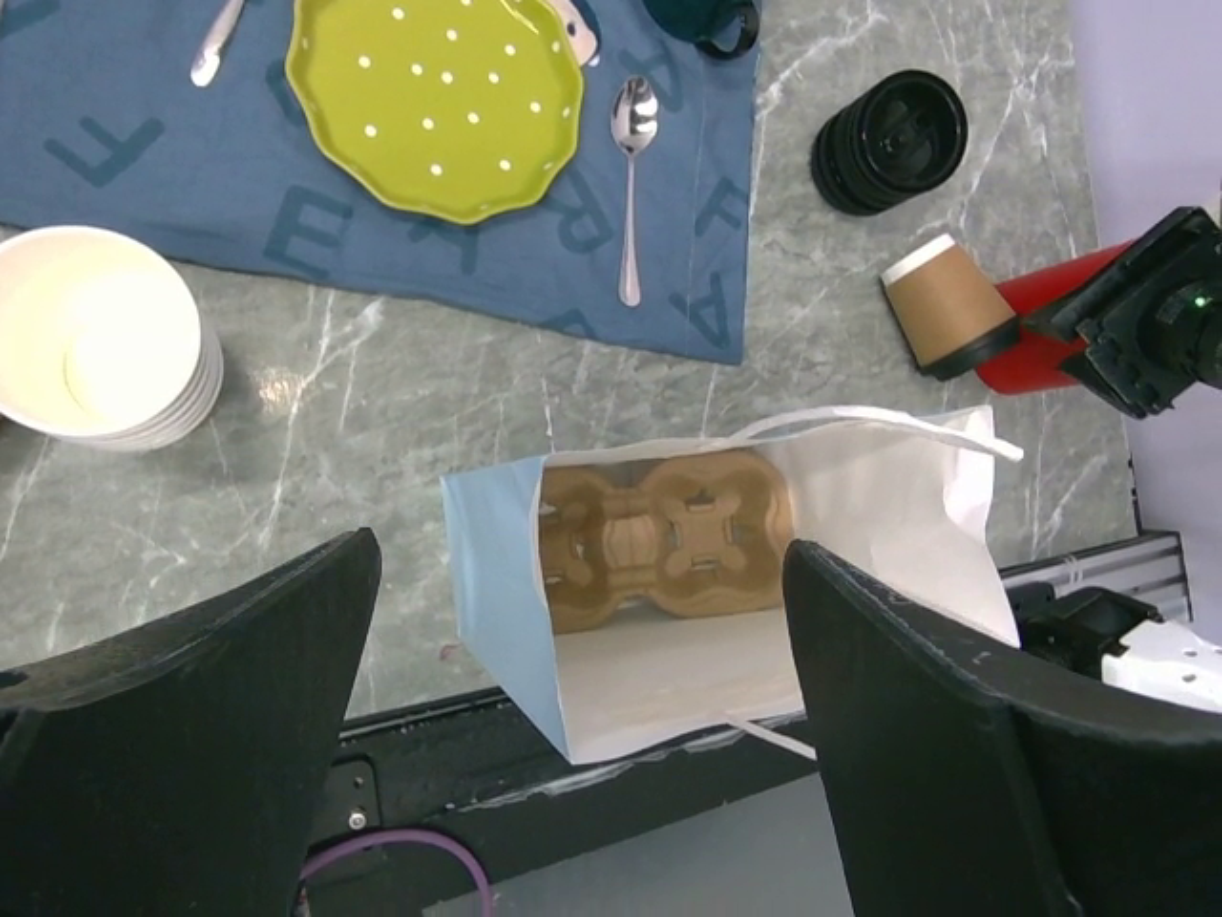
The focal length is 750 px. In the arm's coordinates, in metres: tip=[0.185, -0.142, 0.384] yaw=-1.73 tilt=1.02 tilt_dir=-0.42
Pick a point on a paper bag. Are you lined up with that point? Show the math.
Paper bag: at (888, 486)
Going straight down, the gripper lands at: (385, 531)
Offset right in the picture ≈ 0.231 m
Offset up in the picture ≈ 0.026 m
Picture right, in the arm's axes = (cos(yaw), sin(yaw)) = (cos(-1.73), sin(-1.73)) = (-0.159, -0.987)
Picture up, in the arm's axes = (-sin(yaw), cos(yaw)) = (0.987, -0.159)
Move = offset right × picture right + offset up × picture up = 0.231 × (-0.159, -0.987) + 0.026 × (0.987, -0.159) = (-0.011, -0.232) m
New position = tip + move = (0.185, -0.142) + (-0.011, -0.232) = (0.174, -0.374) m
Distance to move = √((-0.011)² + (-0.232)²) = 0.232 m
Lined up (within 0.02 m)? 0.232 ≥ 0.02, so no
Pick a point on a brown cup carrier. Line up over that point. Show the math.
Brown cup carrier: at (694, 539)
Going straight down, the gripper lands at: (385, 531)
Offset right in the picture ≈ 0.194 m
Offset up in the picture ≈ -0.004 m
Picture right, in the arm's axes = (cos(yaw), sin(yaw)) = (cos(-1.73), sin(-1.73)) = (-0.159, -0.987)
Picture up, in the arm's axes = (-sin(yaw), cos(yaw)) = (0.987, -0.159)
Move = offset right × picture right + offset up × picture up = 0.194 × (-0.159, -0.987) + (-0.004) × (0.987, -0.159) = (-0.035, -0.191) m
New position = tip + move = (0.185, -0.142) + (-0.035, -0.191) = (0.150, -0.333) m
Distance to move = √((-0.035)² + (-0.191)²) = 0.194 m
Lined up already (within 0.02 m)? 0.194 ≥ 0.02, so no
